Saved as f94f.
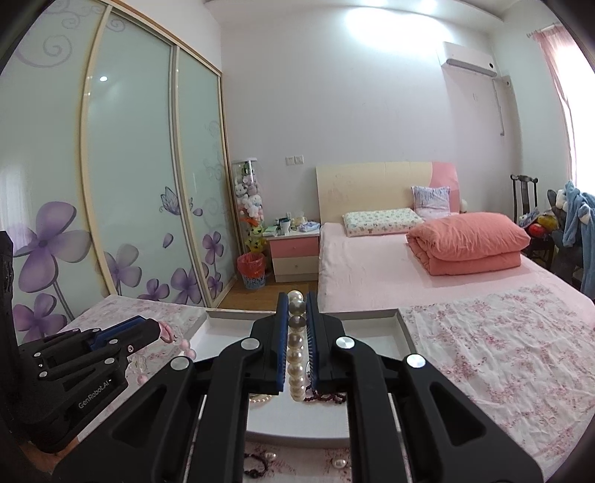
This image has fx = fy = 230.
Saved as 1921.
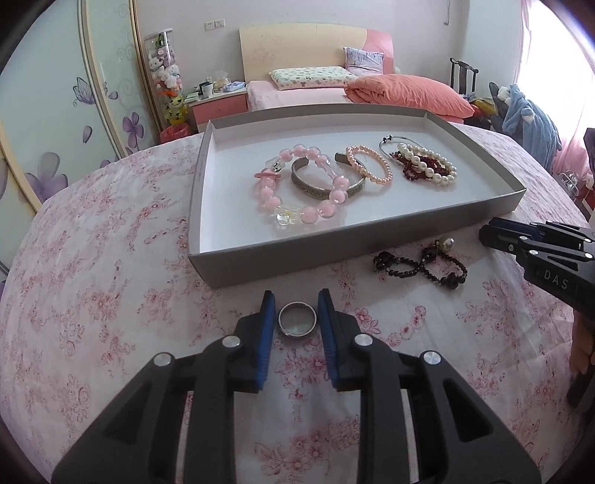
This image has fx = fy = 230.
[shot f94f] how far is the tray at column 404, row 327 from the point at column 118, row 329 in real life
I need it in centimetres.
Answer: 33
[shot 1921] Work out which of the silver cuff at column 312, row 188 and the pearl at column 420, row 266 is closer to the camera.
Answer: pearl
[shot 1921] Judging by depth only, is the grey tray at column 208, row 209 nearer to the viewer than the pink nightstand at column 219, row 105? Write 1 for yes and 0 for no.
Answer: 1
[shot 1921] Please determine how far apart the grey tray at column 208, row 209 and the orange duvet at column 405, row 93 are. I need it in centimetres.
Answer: 121
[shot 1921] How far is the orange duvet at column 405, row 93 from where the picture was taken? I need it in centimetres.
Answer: 89
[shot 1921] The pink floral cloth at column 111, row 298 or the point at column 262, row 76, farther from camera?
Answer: point at column 262, row 76
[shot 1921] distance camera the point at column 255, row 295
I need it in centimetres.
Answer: 13
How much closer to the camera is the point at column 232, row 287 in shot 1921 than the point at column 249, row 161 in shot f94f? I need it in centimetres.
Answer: 190
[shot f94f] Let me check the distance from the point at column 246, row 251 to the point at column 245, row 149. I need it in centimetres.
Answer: 110
